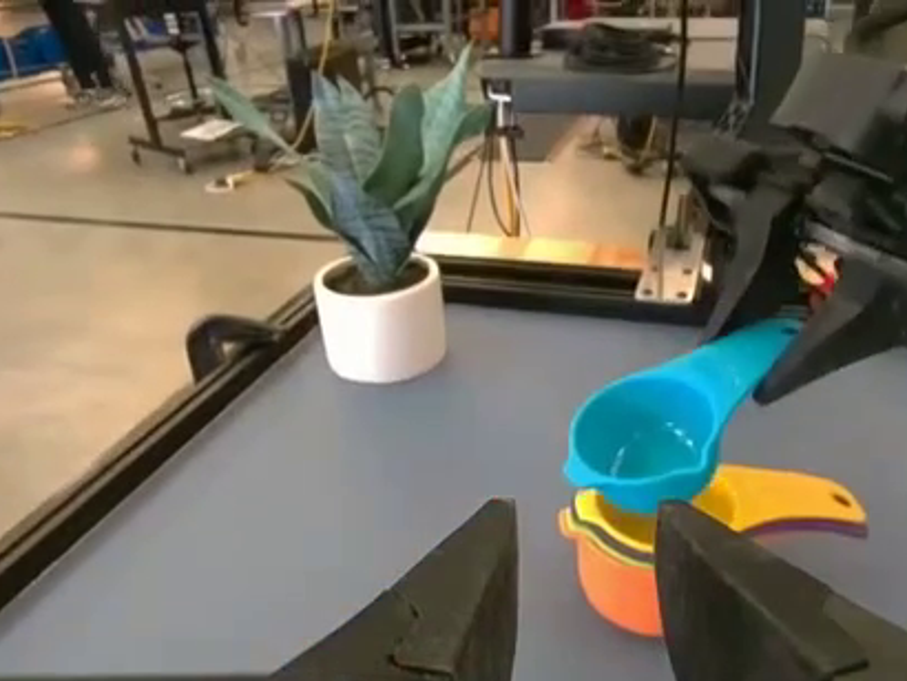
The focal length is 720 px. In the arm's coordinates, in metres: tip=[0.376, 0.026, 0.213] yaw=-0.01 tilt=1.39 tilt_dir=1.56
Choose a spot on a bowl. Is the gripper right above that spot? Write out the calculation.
Bowl: pixel (644, 443)
Spot straight below the gripper: below the picture
Offset right in the picture: about 0.045 m
Offset up in the picture: about 0.188 m
Picture right, in the arm's axes = (cos(yaw), sin(yaw)) = (cos(-0.01), sin(-0.01)) = (1.000, -0.010)
Picture up, in the arm's axes = (-sin(yaw), cos(yaw)) = (0.010, 1.000)
Move = offset right * picture right + offset up * picture up = 0.045 * (1.000, -0.010) + 0.188 * (0.010, 1.000) = (0.047, 0.188) m
Target = tip + move = (0.376, 0.026) + (0.047, 0.188) = (0.423, 0.214) m
Distance to move = sqrt(0.047^2 + 0.188^2) = 0.194 m
Lined up (within 0.02 m)? 0.194 >= 0.02, so no
